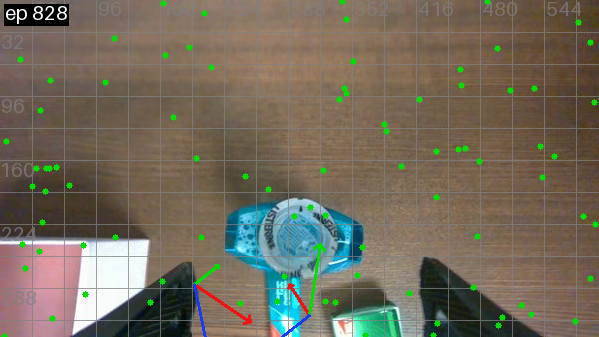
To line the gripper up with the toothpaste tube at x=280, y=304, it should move 2 cm to the left and 15 cm down.
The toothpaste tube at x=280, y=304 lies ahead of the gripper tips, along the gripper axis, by 12 cm.
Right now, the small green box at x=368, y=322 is 19 cm from the gripper tips.
